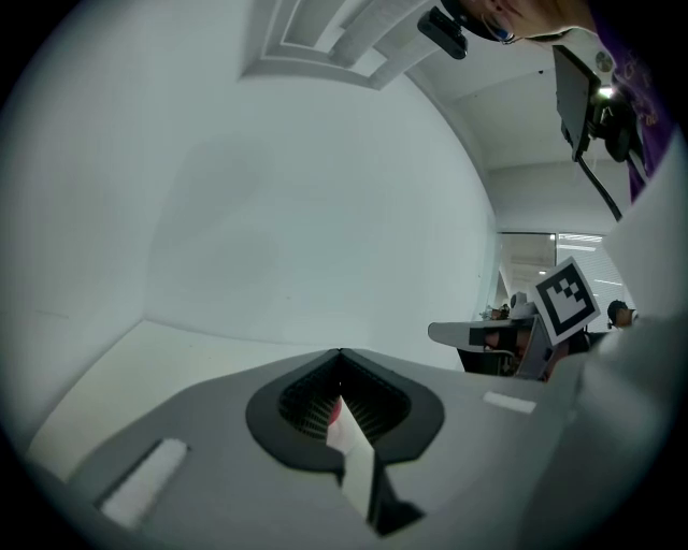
**Question:** Depth order question: does the walls @ (270, 216) come after pixel (307, 319) going away from the camera?
**Answer:** No

**Question:** Depth order question: does pixel (374, 328) come after pixel (268, 317) going away from the camera?
**Answer:** Yes

**Question:** Depth order question: does pixel (201, 247) come after pixel (419, 257) going away from the camera?
**Answer:** No

